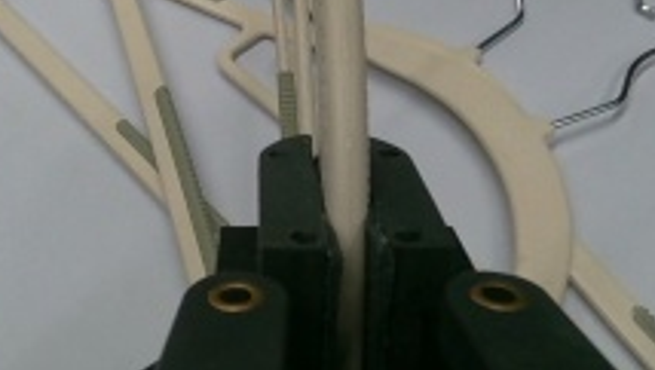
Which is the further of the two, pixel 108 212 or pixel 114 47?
pixel 114 47

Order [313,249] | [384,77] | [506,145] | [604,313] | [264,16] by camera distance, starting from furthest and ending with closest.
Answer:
[264,16] → [384,77] → [506,145] → [604,313] → [313,249]

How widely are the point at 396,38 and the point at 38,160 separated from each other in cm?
15.2

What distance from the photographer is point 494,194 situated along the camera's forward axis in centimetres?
23.1

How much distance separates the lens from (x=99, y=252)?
23.0 centimetres

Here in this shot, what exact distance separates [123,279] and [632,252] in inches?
6.43

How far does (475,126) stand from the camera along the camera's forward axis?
0.796 ft

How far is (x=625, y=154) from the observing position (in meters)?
0.235

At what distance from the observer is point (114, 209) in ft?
0.784

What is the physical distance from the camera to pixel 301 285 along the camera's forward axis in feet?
0.238

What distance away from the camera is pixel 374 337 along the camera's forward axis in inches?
2.98

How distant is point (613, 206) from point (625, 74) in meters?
0.058

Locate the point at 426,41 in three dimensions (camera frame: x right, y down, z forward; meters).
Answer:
(0.039, -0.058, 0.268)

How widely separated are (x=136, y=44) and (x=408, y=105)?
4.69 inches

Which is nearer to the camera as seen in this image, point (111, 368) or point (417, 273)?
point (417, 273)

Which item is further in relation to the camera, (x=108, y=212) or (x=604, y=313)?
(x=108, y=212)

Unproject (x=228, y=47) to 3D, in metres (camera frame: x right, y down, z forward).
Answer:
(-0.043, -0.059, 0.277)

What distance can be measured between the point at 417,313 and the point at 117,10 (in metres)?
0.257

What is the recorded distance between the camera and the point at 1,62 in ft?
0.942

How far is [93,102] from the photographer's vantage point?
26.7 cm

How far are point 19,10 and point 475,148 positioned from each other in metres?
0.224

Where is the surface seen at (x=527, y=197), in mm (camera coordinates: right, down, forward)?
(65, 4, 225)

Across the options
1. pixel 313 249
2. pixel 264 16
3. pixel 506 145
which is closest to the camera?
pixel 313 249
